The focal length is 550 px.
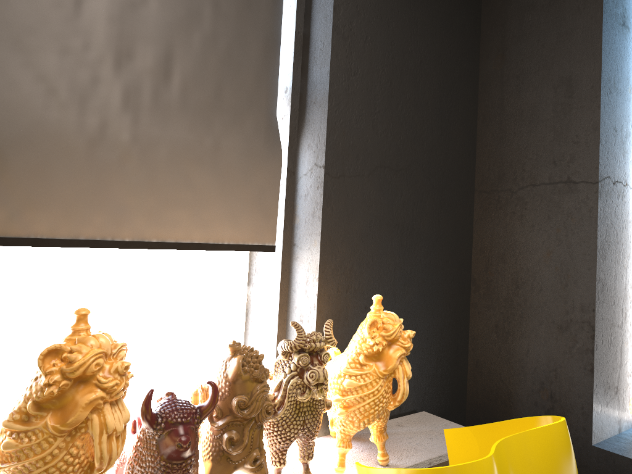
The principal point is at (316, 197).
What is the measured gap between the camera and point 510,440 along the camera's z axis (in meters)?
1.51

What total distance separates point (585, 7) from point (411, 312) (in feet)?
5.69

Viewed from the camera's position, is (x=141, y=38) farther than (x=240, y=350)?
Yes

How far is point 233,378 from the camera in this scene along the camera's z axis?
5.27 feet

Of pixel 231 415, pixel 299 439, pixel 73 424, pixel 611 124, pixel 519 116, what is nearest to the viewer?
pixel 73 424

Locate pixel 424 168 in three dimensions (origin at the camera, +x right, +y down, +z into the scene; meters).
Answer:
(0.56, -0.15, 2.82)

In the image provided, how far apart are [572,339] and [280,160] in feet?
5.33

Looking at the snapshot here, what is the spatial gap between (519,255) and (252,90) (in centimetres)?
161

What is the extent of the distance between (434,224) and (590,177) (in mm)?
772

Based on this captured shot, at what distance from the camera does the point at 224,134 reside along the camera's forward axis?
91.9 inches

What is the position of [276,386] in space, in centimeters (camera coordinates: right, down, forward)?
(-13, 63, 182)

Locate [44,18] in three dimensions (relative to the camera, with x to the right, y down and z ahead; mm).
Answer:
(-948, -623, 1905)

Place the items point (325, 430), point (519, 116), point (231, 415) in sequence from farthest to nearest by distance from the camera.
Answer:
point (519, 116) → point (325, 430) → point (231, 415)

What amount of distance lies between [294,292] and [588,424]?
1485mm

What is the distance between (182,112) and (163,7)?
42cm

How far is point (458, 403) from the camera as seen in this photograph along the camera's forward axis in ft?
9.77

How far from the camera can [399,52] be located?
8.90ft

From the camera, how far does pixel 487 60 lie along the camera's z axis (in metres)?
3.10

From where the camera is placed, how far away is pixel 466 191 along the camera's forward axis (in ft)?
10.0

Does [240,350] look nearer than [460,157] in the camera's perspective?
Yes

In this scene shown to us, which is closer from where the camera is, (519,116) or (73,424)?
(73,424)

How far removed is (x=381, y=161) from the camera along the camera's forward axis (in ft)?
8.63

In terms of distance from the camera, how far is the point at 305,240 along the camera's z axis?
97.1 inches
